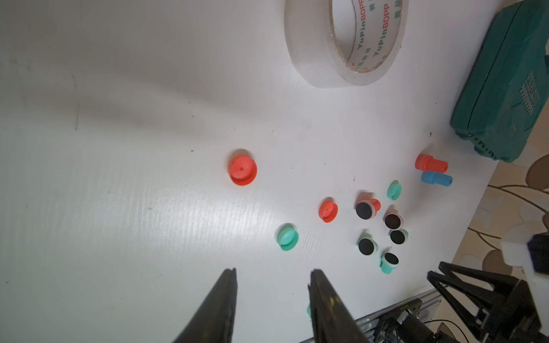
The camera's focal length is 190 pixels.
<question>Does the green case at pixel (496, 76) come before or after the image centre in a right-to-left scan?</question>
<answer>Before.</answer>
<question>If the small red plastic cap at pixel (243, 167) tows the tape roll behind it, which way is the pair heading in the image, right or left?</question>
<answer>Left.</answer>
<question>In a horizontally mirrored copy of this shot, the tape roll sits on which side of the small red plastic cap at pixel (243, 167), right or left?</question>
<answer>Left.</answer>
